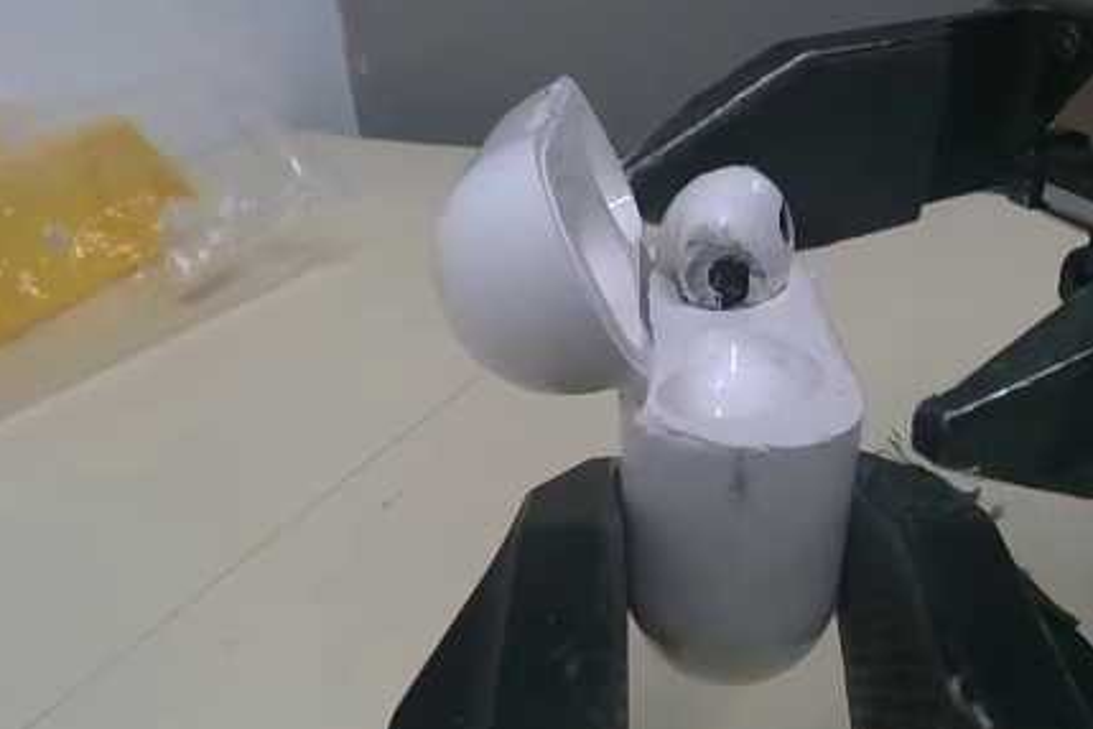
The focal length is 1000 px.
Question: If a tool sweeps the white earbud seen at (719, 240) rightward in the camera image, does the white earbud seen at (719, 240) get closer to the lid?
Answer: No

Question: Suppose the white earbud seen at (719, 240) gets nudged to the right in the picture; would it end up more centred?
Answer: No

